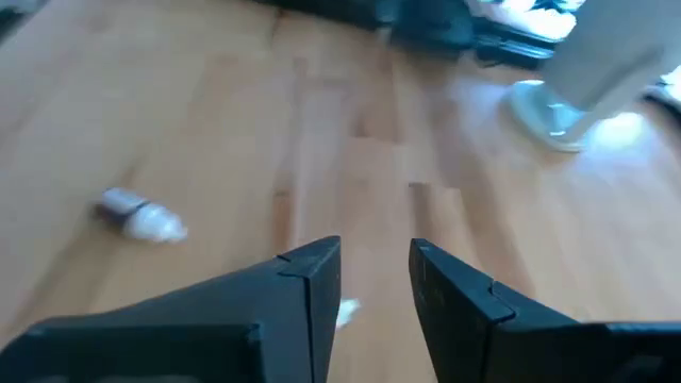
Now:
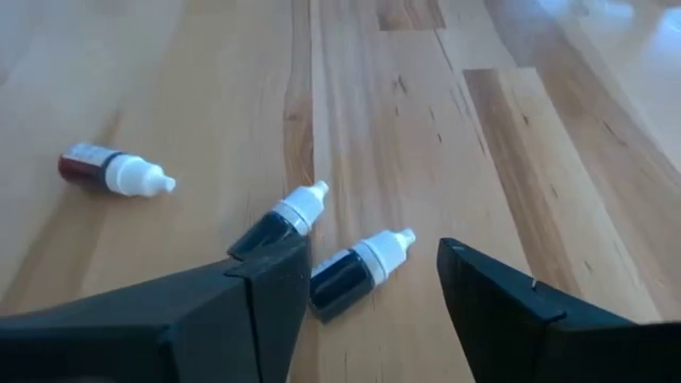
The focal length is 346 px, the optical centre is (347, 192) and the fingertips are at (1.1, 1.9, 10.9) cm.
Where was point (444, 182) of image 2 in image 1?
[383, 265]
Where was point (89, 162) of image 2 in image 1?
[125, 205]
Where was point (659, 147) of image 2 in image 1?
[525, 264]
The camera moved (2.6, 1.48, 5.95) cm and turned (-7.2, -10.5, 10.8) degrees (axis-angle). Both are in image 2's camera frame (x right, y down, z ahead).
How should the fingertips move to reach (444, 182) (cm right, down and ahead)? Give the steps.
Match in image 1: (383, 265)
Lens distortion: small
Corrected for the turn = (383, 265) rotated by (7.2, 10.5, -10.8) degrees = (457, 208)
Shift in y = 208 - 182 = 26 px
Pixels from centre = 208 - 192 = 16 px
Depth = (focal length * move down - pixels from centre * move ahead) / shift = (346 * 1.48 - 16 * 5.95) / 26 = (512.08 - 95.2) / 26 = 416.88 / 26 = 16.0 cm
Right of the camera = (x - centre x) * depth / focal length = (444 - 347) * 16.0 / 346 = 4.5 cm
Down from the camera = (y - centre y) * depth / focal length = (182 - 192) * 16.0 / 346 = -0.5 cm
From the fingertips = (right, down, depth) - fingertips = (4.5, -0.5, 16.0) - (1.1, 1.9, 10.9) = (3.4, -2.4, 5.1) cm
Is that point where the fingertips would close? no
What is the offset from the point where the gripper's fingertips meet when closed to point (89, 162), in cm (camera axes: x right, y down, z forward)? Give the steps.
Match in image 1: (125, 205)
Lens distortion: small
Corrected for the turn = (125, 205) rotated by (7.2, 10.5, -10.8) degrees = (208, 194)
Shift in x = 208 - 89 = 119 px
Pixels from centre = 208 - 347 = -139 px
Depth = (focal length * move right - pixels from centre * move ahead) / shift = (346 * 2.6 - (-139) * 5.95) / 119 = (899.6 - (-827.05)) / 119 = 1726.65 / 119 = 14.5 cm
Right of the camera = (x - centre x) * depth / focal length = (89 - 347) * 14.5 / 346 = -10.8 cm
Down from the camera = (y - centre y) * depth / focal length = (162 - 192) * 14.5 / 346 = -1.3 cm
From the fingertips = (right, down, depth) - fingertips = (-10.8, -1.3, 14.5) - (1.1, 1.9, 10.9) = (-11.9, -3.2, 3.6) cm
Is that point where the fingertips would close? no
